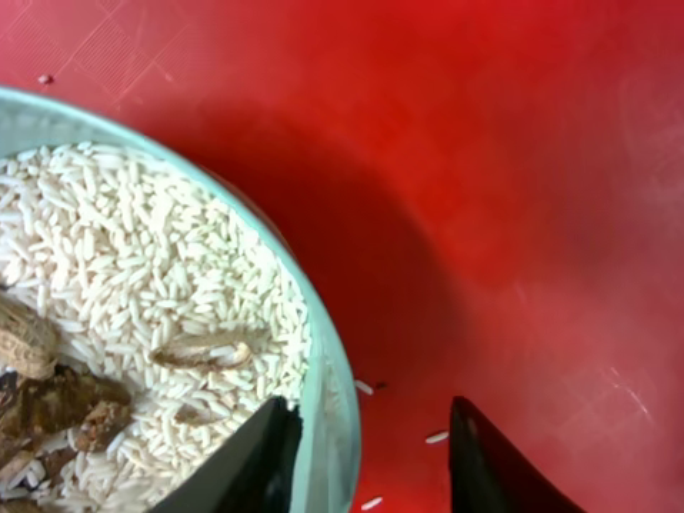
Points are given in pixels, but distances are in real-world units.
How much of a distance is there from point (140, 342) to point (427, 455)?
89 millimetres

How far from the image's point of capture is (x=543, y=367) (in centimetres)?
13.2

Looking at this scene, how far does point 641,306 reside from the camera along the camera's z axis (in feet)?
0.412

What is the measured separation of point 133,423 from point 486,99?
0.401ft

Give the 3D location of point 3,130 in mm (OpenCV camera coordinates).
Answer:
(-64, -24, 92)

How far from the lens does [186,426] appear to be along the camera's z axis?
0.410 ft

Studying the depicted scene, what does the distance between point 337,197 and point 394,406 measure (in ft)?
0.210

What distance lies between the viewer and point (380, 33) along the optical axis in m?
0.106

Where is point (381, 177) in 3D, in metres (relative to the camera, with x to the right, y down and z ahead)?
(0.010, -0.020, 0.116)

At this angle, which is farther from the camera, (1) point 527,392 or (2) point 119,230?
(1) point 527,392

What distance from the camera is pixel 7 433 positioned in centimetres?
10.2

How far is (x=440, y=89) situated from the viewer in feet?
0.359

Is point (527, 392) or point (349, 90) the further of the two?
point (527, 392)

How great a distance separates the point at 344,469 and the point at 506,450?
0.111ft

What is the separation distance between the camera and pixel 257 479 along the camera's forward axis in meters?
0.070

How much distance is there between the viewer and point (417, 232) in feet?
0.394

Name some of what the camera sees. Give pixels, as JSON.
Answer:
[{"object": "light blue bowl", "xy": [333, 373]}]
